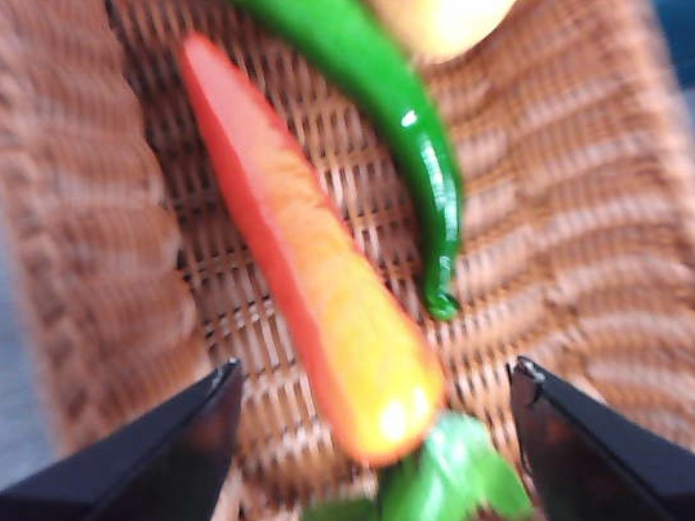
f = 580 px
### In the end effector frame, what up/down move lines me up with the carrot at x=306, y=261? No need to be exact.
1 cm up.

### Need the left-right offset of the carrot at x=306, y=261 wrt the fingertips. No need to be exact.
2 cm to the left.

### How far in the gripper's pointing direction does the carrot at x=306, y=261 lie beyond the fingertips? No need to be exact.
Roughly 5 cm.

